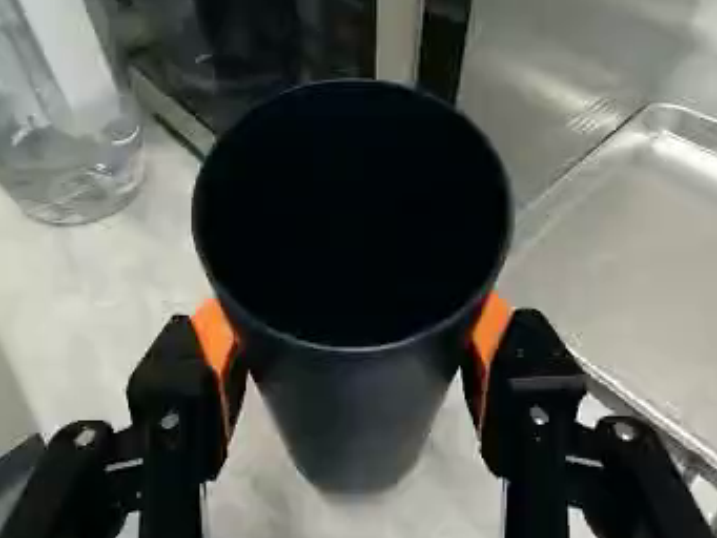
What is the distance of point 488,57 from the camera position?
20.8 cm

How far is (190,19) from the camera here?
1.025ft

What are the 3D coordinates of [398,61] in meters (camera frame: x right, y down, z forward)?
(0.016, -0.083, 0.190)

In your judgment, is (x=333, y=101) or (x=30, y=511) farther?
(x=333, y=101)

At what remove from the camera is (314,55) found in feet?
0.754

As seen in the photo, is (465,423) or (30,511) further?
(465,423)

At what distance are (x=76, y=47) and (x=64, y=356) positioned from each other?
20.4cm

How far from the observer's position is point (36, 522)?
10.5 centimetres

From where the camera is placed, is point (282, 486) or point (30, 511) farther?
point (282, 486)

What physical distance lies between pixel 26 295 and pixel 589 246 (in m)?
0.424

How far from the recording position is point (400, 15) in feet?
0.579

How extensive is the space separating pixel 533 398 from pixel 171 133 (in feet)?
1.464

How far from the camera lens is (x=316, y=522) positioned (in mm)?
279

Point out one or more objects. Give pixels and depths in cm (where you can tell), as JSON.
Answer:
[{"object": "rectangular metal tray", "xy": [709, 286], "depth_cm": 36.2}, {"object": "tapered black cup", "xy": [356, 408]}]

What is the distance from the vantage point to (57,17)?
0.765ft

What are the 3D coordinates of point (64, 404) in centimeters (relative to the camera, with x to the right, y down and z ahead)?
(-18.3, 8.3, 32.0)

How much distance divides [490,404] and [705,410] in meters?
0.243

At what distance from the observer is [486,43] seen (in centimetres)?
20.0
